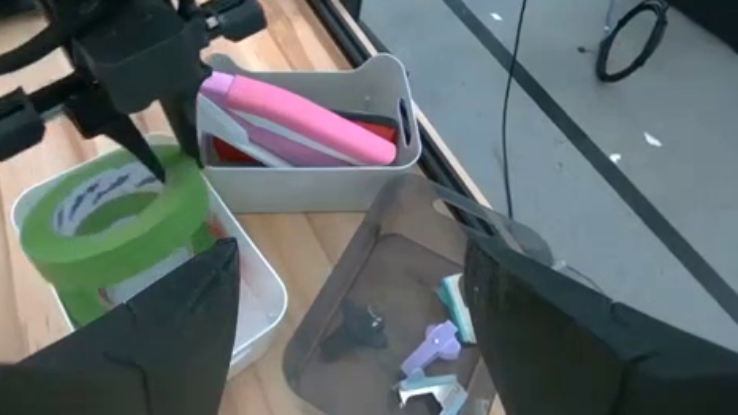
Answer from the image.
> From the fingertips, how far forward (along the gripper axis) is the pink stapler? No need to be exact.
31 centimetres.
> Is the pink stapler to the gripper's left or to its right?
Left.
